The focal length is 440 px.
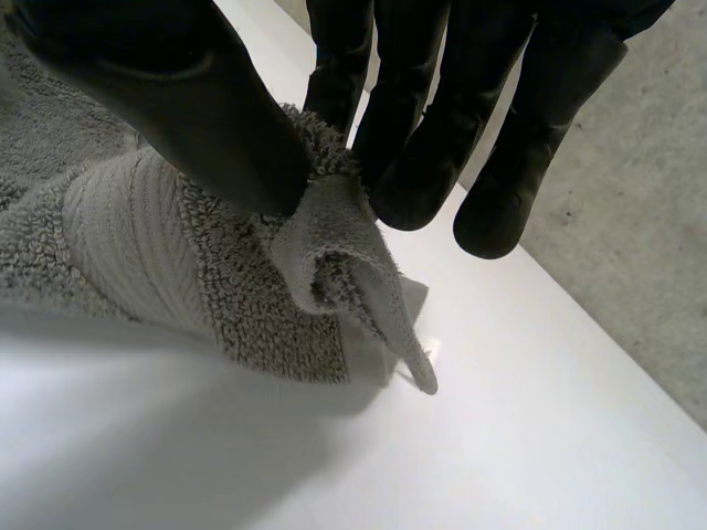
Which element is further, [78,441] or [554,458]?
[554,458]

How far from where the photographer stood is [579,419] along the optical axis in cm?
37.4

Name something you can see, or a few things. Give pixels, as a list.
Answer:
- flat woven band (133, 231)

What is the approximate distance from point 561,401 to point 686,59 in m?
0.432

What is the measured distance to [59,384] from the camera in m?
0.177

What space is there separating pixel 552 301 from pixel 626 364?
123 millimetres

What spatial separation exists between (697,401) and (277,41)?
77.0cm

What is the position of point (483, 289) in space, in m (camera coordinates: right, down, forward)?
(0.137, 0.029, 0.446)

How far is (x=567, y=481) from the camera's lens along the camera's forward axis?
302mm

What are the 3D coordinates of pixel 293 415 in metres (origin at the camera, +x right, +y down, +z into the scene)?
(-0.028, 0.078, 0.220)

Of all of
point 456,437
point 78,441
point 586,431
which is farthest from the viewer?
point 586,431

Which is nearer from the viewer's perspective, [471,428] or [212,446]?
[212,446]

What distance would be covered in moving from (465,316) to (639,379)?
0.312 metres

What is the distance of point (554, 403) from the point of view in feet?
1.200

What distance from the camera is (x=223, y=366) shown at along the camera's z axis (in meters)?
0.219

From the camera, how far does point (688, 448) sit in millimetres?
480

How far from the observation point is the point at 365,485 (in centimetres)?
21.2

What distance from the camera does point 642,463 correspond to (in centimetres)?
39.0
